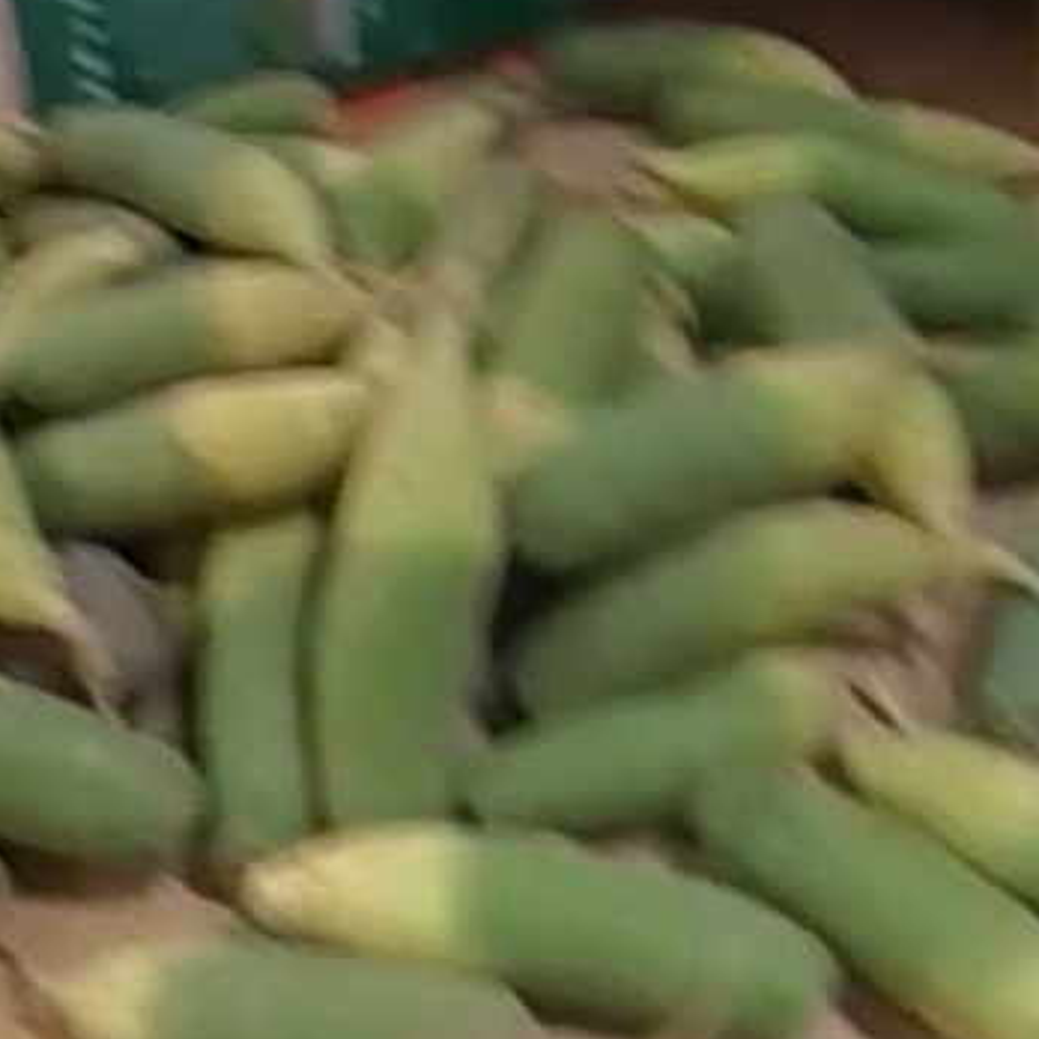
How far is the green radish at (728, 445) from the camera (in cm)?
81.7
